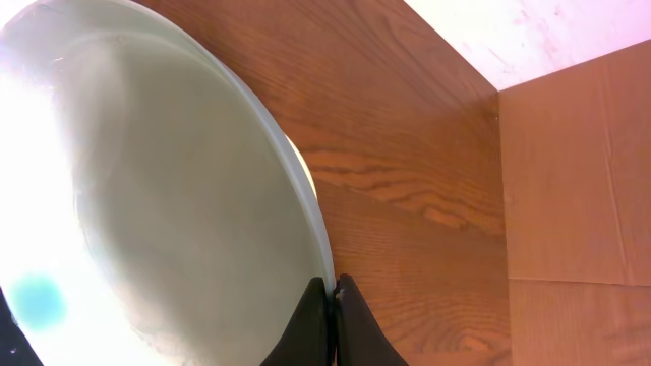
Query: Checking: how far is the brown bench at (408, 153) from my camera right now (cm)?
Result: Its depth is about 48.2 cm.
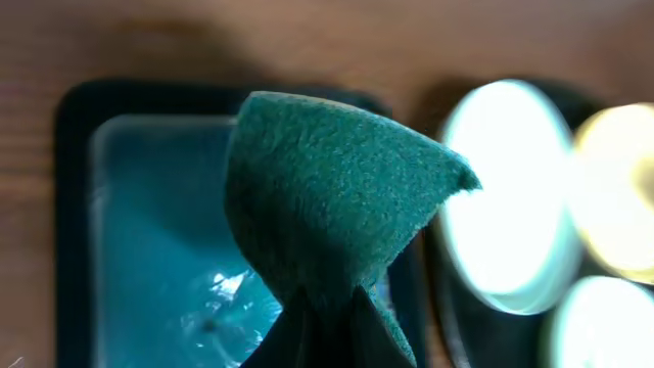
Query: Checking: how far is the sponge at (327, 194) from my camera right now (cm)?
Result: Its depth is about 9.4 cm.
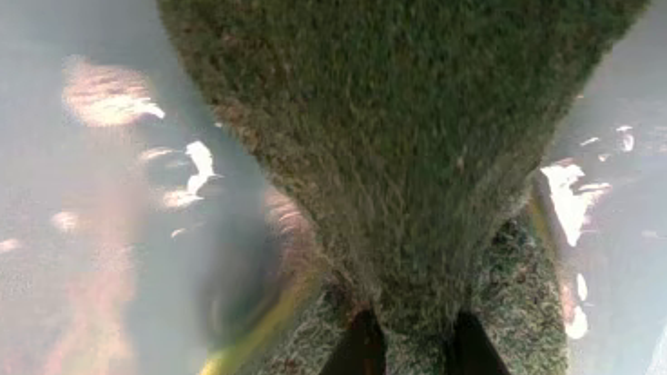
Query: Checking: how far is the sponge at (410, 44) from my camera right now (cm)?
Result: Its depth is about 7.8 cm.
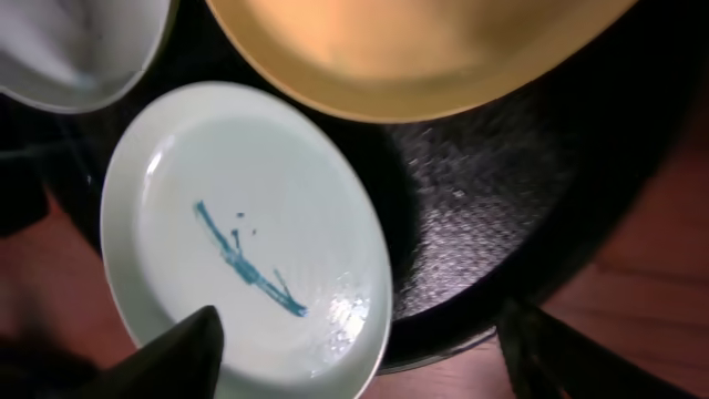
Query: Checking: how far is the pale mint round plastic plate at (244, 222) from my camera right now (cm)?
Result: Its depth is about 19.5 cm.
